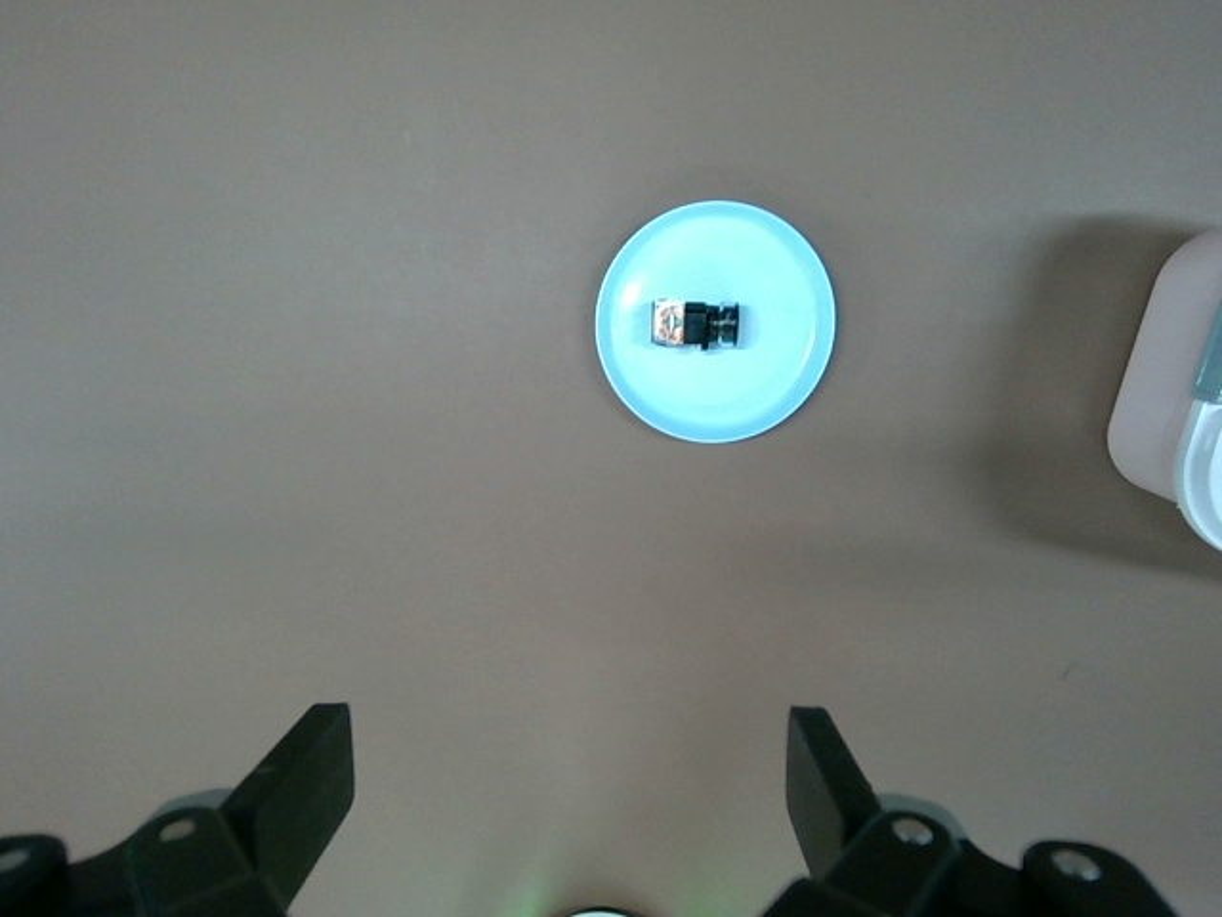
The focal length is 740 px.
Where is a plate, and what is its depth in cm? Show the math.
Position in the image: (718, 400)
Edge pixels: (716, 201), (716, 442)
Size in the image = 442 - 201 = 241 px
Physical size ~ 18.7 cm
Distance = focal length * physical size / size in the image = 740 * 18.7 / 241 = 57.4 cm
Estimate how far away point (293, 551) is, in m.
0.670
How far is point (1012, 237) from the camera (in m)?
0.561
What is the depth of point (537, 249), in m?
0.602
